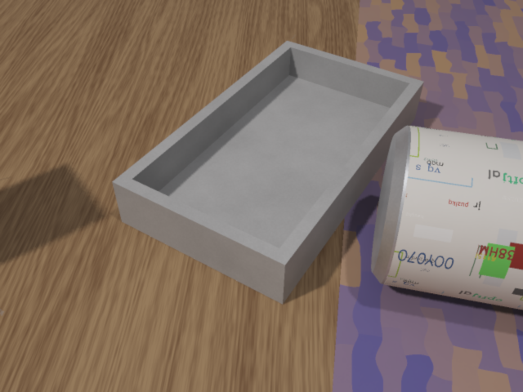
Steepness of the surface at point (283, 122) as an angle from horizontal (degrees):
0
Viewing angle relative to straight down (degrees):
47
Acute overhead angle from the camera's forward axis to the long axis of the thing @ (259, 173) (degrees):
31
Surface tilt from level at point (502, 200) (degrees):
32
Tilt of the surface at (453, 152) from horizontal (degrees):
3
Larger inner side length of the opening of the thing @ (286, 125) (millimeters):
146
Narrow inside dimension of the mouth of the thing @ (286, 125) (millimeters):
78
